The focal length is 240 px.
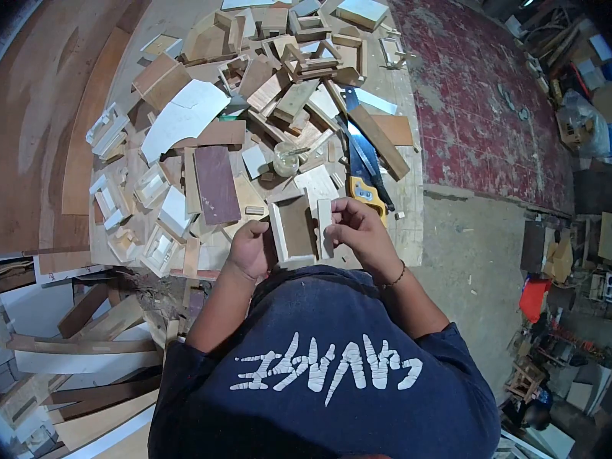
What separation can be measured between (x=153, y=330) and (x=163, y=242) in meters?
1.173

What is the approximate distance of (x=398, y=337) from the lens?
0.256 m

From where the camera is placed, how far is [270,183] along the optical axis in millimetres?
632

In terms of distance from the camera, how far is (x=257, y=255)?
0.385 meters

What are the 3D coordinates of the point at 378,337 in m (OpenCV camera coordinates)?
(0.085, 0.126, 0.247)

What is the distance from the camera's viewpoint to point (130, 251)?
0.550 meters

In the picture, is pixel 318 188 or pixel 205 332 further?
pixel 318 188

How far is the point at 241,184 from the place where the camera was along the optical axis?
23.65 inches

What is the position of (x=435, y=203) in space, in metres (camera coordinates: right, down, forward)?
(0.876, -0.180, 1.411)

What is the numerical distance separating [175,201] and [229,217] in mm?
174

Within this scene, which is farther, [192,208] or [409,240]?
[409,240]

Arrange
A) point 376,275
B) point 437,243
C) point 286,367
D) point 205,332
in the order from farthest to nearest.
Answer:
point 437,243, point 205,332, point 376,275, point 286,367

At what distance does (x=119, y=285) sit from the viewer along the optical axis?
124.9 cm

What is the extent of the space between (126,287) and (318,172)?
153.7 centimetres

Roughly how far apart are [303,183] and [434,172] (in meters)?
1.072

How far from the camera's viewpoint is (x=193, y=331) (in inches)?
14.41

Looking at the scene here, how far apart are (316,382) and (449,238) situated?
5.235 feet

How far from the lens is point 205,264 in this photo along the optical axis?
62.4cm

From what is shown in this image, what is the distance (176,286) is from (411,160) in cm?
147.9

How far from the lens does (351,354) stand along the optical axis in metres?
0.228

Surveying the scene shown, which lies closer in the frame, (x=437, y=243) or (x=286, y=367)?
(x=286, y=367)

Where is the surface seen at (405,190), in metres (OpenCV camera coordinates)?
(0.299, -0.118, 0.660)

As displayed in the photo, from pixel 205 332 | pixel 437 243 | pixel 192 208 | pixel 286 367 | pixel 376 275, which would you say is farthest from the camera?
pixel 437 243
